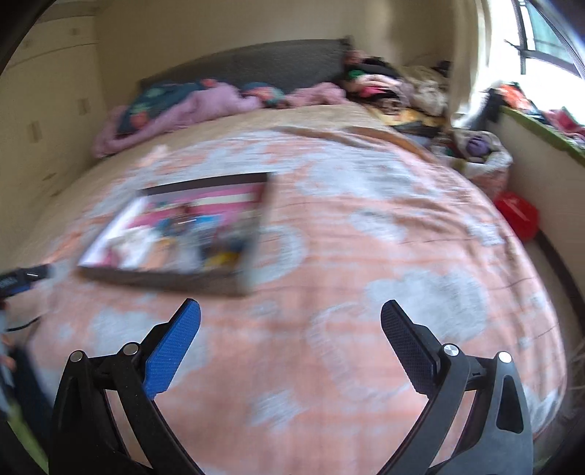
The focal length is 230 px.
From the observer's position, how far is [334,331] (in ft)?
0.600

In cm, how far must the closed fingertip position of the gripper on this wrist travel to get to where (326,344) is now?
7.5

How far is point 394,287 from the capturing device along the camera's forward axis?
0.686 feet

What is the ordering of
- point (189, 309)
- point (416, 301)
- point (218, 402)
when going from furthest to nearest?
point (416, 301)
point (218, 402)
point (189, 309)

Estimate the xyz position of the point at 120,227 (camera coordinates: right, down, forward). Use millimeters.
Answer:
(-327, -23, 341)

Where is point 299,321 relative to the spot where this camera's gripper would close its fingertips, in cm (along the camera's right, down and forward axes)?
(0.7, 3.7, 6.6)

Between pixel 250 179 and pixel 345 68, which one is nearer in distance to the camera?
pixel 250 179

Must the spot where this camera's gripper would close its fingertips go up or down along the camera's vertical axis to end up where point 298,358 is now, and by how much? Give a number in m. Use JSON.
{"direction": "down", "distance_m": 0.062}

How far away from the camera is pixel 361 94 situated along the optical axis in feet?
4.338

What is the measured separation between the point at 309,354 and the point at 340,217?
0.633 feet

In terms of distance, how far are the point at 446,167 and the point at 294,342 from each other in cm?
49.2

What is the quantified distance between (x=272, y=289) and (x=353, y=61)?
2025mm

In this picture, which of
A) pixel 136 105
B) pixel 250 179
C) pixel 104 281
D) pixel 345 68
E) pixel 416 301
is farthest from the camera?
pixel 345 68

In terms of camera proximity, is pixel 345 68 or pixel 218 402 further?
pixel 345 68

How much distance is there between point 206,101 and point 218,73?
2.208 ft

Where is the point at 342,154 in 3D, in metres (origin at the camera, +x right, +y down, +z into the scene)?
(0.127, -0.209, 0.513)

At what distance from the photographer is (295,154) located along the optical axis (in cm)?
53.8

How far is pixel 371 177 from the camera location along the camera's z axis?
404 millimetres

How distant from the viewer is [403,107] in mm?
1214

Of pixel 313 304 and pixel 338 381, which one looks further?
pixel 313 304

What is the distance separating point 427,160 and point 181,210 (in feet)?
1.826

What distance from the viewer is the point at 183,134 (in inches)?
42.83

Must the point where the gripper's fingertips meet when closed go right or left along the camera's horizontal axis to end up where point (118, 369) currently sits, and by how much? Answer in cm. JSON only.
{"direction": "left", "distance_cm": 6.0}

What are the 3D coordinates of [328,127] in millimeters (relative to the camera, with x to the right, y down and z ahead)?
(141, -415, 750)

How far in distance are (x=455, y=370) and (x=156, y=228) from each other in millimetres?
401

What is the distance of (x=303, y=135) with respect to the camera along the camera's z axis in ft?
2.218

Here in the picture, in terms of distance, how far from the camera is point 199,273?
8.07 inches
